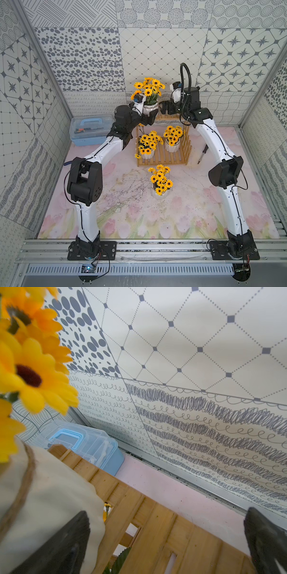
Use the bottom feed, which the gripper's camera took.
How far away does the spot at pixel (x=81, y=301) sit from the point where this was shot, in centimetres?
That's 25.5 cm.
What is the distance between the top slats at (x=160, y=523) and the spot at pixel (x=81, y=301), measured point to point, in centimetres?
I get 30.2 cm.
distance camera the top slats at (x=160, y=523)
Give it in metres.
Maybe 0.119 m.
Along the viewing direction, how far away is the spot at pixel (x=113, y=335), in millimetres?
Looks like 261 mm.
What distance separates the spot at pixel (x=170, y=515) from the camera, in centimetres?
Maybe 12.1 cm.
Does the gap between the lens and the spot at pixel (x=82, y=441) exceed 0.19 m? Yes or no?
yes
